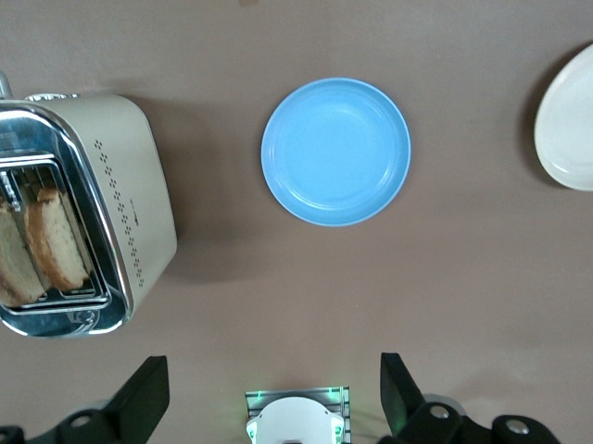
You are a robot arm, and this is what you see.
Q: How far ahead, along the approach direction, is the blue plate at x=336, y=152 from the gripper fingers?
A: 33.8 cm.
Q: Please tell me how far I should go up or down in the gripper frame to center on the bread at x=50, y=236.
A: Up: 3.9 cm.
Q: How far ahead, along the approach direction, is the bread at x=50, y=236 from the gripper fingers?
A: 15.9 cm.
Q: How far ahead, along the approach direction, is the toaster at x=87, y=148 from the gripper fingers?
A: 17.9 cm.
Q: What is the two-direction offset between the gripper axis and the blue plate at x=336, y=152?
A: Right: 6.0 cm; up: 13.4 cm.
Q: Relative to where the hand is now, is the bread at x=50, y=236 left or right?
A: Left.
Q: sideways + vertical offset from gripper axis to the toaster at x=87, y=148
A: Left: 18.8 cm; up: 11.9 cm.
